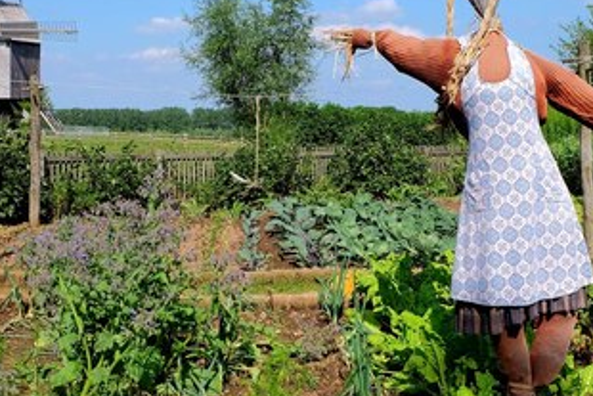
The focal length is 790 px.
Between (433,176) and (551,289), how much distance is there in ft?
45.6

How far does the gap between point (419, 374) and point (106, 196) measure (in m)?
9.27

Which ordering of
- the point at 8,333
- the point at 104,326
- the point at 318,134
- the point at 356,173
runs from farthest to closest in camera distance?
the point at 318,134 > the point at 356,173 > the point at 8,333 > the point at 104,326

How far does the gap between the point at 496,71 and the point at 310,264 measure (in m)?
4.99

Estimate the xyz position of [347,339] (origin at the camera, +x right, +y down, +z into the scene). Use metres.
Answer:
(0.27, 0.75, 4.34)

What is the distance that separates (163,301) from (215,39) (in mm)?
29623

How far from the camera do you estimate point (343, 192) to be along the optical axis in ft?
46.7

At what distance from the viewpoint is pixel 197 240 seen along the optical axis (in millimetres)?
9883

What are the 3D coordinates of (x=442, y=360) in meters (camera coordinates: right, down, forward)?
(0.69, 0.76, 3.83)

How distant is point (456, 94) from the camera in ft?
11.1

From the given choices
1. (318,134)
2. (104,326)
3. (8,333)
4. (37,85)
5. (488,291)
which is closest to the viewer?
(488,291)

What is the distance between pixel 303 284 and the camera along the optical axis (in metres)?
7.26

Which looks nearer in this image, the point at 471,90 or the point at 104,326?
the point at 471,90

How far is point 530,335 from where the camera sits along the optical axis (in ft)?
12.8

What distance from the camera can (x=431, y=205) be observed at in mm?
9887

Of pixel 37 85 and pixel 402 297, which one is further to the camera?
pixel 37 85

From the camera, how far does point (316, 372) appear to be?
4.66m

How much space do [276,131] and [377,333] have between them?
10.7m

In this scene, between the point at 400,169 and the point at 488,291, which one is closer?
the point at 488,291

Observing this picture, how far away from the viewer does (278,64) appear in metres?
33.2

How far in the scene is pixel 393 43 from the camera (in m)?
3.48

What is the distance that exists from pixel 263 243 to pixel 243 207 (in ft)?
8.30

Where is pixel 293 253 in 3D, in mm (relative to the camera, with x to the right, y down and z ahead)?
(-31, 568, 8338)
